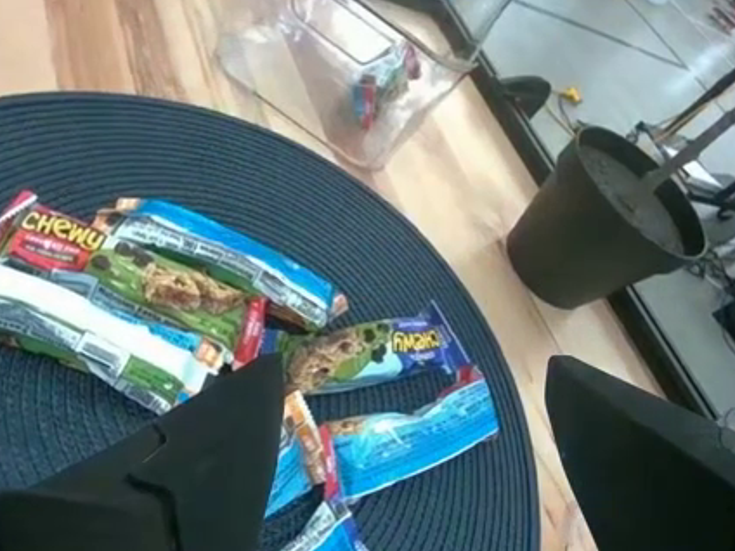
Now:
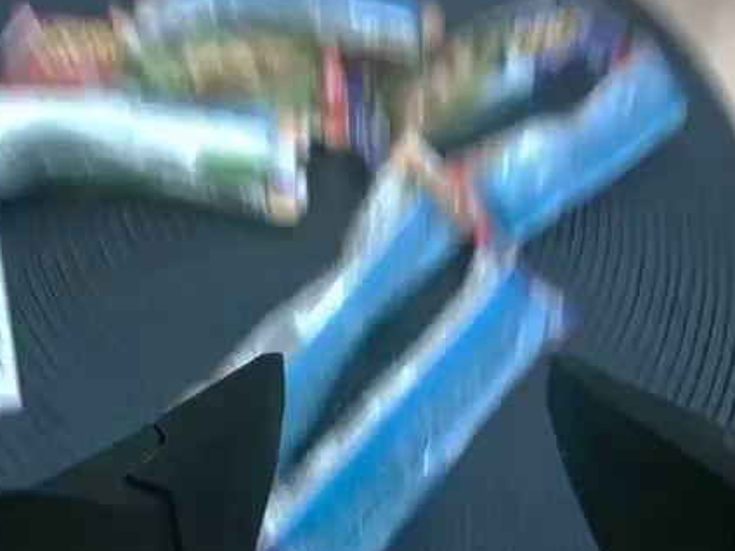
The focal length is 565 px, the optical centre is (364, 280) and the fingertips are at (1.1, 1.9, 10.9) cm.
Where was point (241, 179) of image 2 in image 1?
[156, 388]
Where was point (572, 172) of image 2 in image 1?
[409, 457]
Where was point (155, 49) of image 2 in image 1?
[125, 253]
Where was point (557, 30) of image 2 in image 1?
[422, 345]
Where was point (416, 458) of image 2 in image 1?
out of view
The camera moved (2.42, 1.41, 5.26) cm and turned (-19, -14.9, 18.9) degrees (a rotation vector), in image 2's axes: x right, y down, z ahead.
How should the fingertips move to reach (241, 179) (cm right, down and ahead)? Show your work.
In image 1: (156, 388)
Lens distortion: small
Corrected for the turn = (156, 388) rotated by (19, 14.9, -18.9) degrees = (325, 234)
Parallax in x = 325 - 241 = 84 px
Pixels from centre = 325 - 364 = -39 px
Depth = (focal length * move right - pixels from centre * move ahead) / parallax = (565 * 2.42 - (-39) * 5.26) / 84 = (1367.3 - (-205.14)) / 84 = 1572.44 / 84 = 18.7 cm
Right of the camera = (x - centre x) * depth / focal length = (241 - 364) * 18.7 / 565 = -4.1 cm
Down from the camera = (y - centre y) * depth / focal length = (179 - 280) * 18.7 / 565 = -3.3 cm
From the fingertips = (right, down, depth) - fingertips = (-4.1, -3.3, 18.7) - (1.1, 1.9, 10.9) = (-5.2, -5.2, 7.8) cm
Would closing now pinch that exact spot? no
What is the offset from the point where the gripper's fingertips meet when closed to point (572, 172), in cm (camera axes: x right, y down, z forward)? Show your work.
In image 1: (409, 457)
Lens distortion: small
Corrected for the turn = (409, 457) rotated by (19, 14.9, -18.9) degrees = (584, 222)
Parallax in y = 222 - 172 = 50 px
Pixels from centre = 222 - 280 = -58 px
Depth = (focal length * move down - pixels from centre * move ahead) / parallax = (565 * 1.41 - (-58) * 5.26) / 50 = (796.65 - (-305.08)) / 50 = 1101.73 / 50 = 22.0 cm
Right of the camera = (x - centre x) * depth / focal length = (572 - 364) * 22.0 / 565 = 8.1 cm
Down from the camera = (y - centre y) * depth / focal length = (172 - 280) * 22.0 / 565 = -4.2 cm
From the fingertips = (right, down, depth) - fingertips = (8.1, -4.2, 22.0) - (1.1, 1.9, 10.9) = (7.0, -6.1, 11.1) cm
Would closing now pinch that exact spot? no
